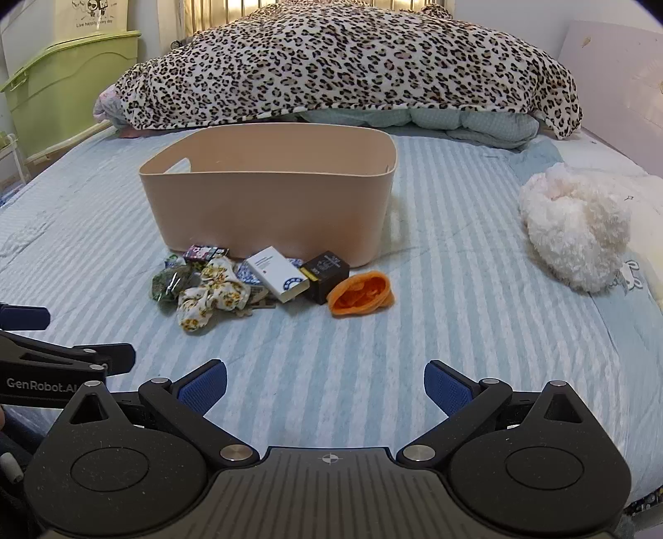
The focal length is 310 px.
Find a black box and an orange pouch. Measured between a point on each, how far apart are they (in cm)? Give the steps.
Black box: at (325, 274), depth ≈ 29.4 cm
Orange pouch: at (361, 292), depth ≈ 29.0 cm
Difference in the image plane ≈ 3.7 cm
Depth difference = 29.4 − 29.0 = 0.4 cm
Total distance = √(difference in the image plane² + depth difference²) = √(3.7² + 0.4²) = 3.7 cm
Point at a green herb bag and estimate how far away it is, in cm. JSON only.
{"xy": [170, 284], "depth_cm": 28.4}
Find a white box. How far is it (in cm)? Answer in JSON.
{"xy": [278, 279], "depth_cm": 27.6}
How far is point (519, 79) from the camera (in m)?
0.536
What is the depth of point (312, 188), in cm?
26.8
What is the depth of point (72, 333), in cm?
26.3
